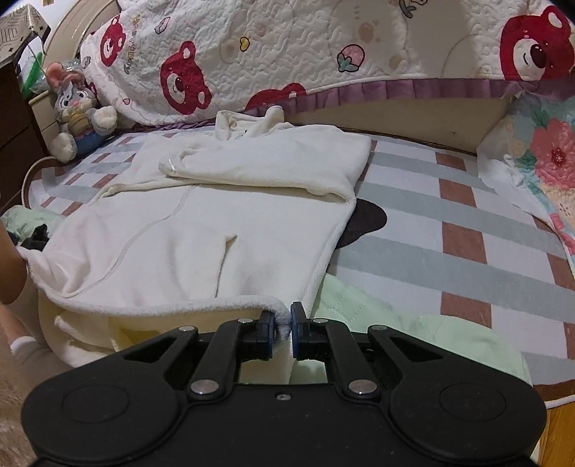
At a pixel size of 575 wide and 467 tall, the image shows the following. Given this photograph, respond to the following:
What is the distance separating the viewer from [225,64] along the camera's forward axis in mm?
614

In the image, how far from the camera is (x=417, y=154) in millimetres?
501

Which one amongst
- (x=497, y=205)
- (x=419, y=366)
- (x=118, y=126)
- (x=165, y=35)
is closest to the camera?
(x=419, y=366)

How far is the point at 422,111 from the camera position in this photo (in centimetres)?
49.3

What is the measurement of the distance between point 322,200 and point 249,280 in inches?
7.27

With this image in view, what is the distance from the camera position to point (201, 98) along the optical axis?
719mm

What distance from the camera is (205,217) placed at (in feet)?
1.28

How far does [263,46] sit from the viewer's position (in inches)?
21.38

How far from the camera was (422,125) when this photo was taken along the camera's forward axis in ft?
1.71

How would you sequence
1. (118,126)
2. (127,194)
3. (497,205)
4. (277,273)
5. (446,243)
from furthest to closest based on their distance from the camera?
(118,126) → (127,194) → (497,205) → (446,243) → (277,273)

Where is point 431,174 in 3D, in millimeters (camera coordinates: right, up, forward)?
(286, 142, 440)

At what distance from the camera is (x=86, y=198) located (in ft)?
1.81

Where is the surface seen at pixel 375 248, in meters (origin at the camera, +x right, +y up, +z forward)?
(0.118, 0.000, 0.324)

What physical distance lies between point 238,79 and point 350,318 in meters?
0.70

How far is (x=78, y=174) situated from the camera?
71.5 centimetres

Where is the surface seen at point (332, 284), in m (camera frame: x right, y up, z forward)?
(0.050, -0.035, 0.257)

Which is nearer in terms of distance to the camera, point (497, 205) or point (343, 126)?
point (497, 205)

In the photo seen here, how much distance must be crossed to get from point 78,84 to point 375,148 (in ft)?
3.93

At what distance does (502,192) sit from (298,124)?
0.53 meters

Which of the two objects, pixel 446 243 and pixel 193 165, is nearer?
pixel 446 243

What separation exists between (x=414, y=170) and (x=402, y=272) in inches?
10.57

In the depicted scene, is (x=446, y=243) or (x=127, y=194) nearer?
(x=446, y=243)

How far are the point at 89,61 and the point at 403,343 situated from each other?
4.773 ft
